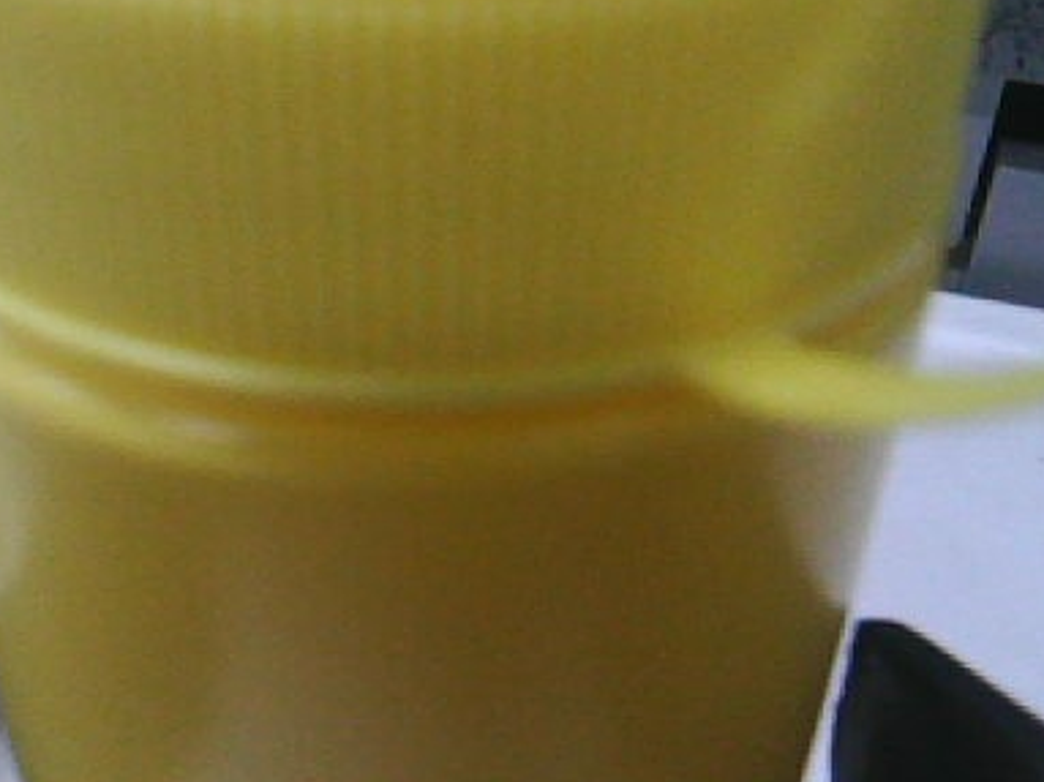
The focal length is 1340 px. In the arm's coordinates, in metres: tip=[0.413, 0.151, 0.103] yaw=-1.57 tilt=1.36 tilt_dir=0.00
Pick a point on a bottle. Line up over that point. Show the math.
Bottle: at (404, 423)
Where the gripper would land: (431, 729)
Gap right in the picture ≈ -0.001 m
Gap up in the picture ≈ -0.023 m, after correcting for the viewing angle (in raw pixels, the point is above the landing spot)
Picture right, in the arm's axes = (cos(yaw), sin(yaw)) = (cos(-1.57), sin(-1.57)) = (0.001, -1.000)
Picture up, in the arm's axes = (-sin(yaw), cos(yaw)) = (1.000, 0.001)
Move = gap right * picture right + gap up * picture up = -0.001 * (0.001, -1.000) + (-0.023) * (1.000, 0.001) = (-0.023, 0.001) m
Goal = tip + move = (0.413, 0.151) + (-0.023, 0.001) = (0.390, 0.152) m
Distance to move = sqrt((-0.023)^2 + 0.001^2) = 0.023 m
Lined up to begin with (within 0.02 m)? 0.023 >= 0.02, so no
